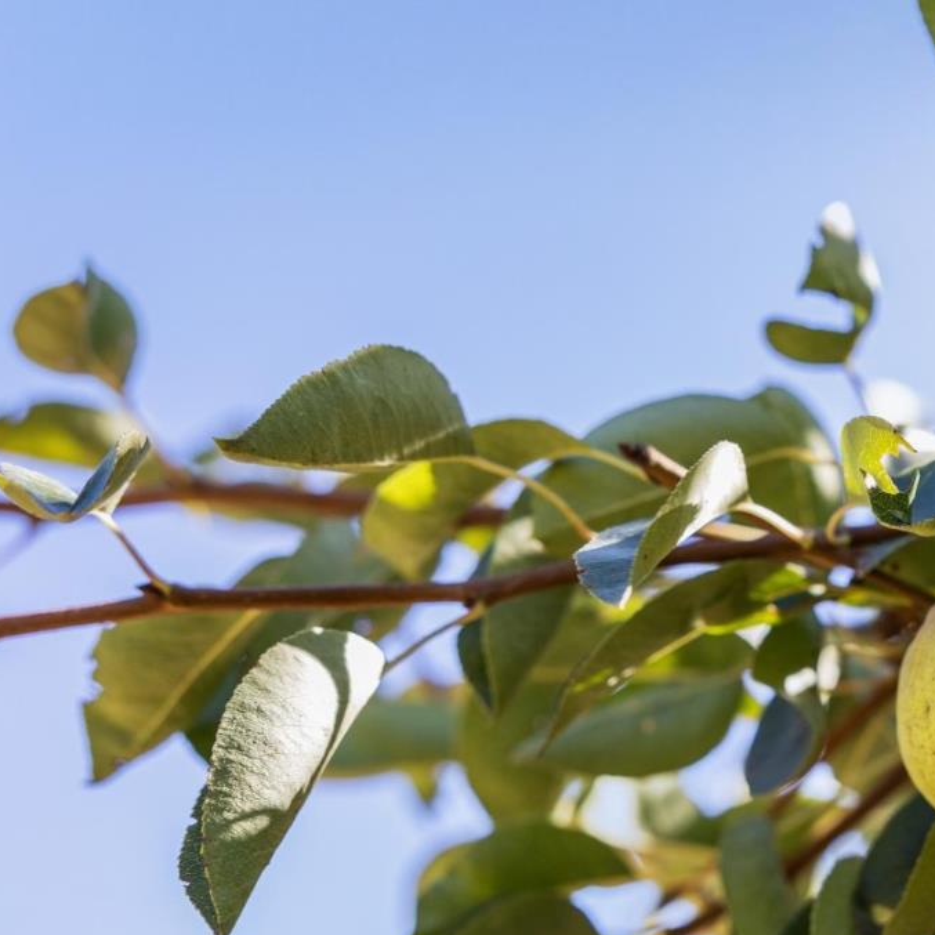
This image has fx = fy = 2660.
The green leaf near (268,764) has a depth from the camera of fifty-three centimetres.
